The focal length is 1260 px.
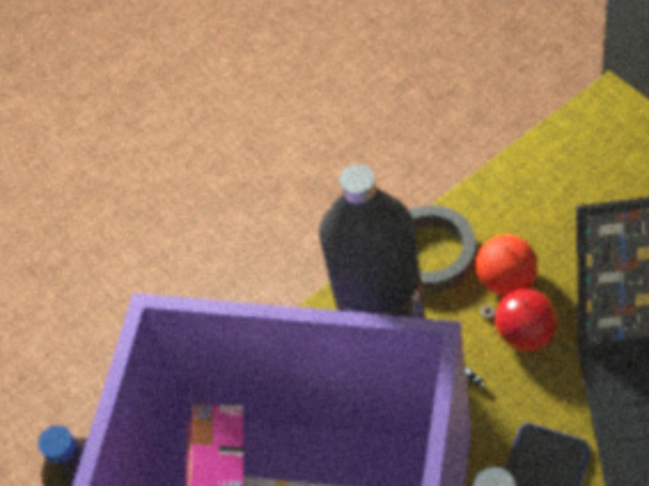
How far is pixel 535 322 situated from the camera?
1.27 meters

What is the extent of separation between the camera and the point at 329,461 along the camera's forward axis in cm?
127.7

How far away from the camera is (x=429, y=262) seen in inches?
55.01

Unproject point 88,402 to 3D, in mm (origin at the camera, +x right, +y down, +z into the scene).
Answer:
(-418, 282, 2275)

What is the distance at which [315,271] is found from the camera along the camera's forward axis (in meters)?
2.37

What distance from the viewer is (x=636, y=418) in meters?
1.25

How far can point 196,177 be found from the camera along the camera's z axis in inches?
99.53

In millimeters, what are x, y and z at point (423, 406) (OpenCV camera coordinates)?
(95, 158, 1220)

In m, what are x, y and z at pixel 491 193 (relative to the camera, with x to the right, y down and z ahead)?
(0.192, -0.056, 1.438)

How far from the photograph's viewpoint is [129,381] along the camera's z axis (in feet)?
3.71

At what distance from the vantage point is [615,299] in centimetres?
124.7

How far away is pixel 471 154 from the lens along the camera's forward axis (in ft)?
8.10
